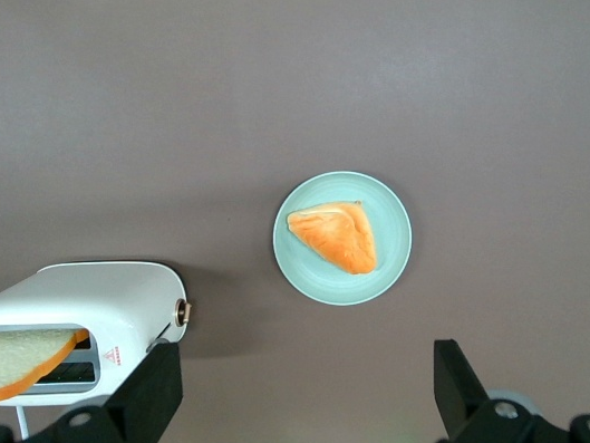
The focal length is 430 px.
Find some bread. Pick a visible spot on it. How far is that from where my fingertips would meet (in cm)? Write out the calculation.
Where the fingertips would meet: at (311, 338), depth ≈ 15.5 cm
Bread: at (337, 229), depth ≈ 59.5 cm
Forward = object depth − fingertip depth = 59.5 − 15.5 = 44.0 cm
Right of the fingertips ≈ 0.9 cm
Down from the fingertips ≈ 0.0 cm
Total distance = √(forward² + right² + down²) = √(44.0² + 0.9² + 0.0²) = 44.0 cm
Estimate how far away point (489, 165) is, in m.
0.630
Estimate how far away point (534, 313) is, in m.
0.667
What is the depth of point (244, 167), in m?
0.627
